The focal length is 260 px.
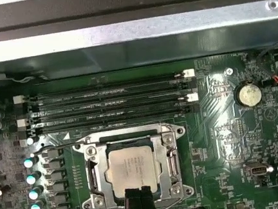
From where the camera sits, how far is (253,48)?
8.92 inches

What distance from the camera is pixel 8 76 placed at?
191 millimetres

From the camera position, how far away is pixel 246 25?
0.089m

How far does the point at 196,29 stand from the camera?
8.4cm

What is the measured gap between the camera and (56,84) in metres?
0.228

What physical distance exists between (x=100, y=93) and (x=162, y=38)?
0.489 feet

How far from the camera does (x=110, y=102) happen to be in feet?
0.757

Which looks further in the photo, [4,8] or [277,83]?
[277,83]

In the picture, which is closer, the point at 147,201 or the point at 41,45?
the point at 41,45

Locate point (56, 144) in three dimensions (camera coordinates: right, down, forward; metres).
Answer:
(-0.076, 0.037, 0.230)

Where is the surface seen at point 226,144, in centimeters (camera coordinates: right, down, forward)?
(8.0, 3.6, 23.8)

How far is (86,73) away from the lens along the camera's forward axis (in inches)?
8.78

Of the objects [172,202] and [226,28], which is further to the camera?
[172,202]

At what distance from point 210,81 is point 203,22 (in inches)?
6.23

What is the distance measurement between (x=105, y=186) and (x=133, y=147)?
4.3cm

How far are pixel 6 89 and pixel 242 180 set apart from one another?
0.765 ft

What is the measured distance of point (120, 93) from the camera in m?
0.231
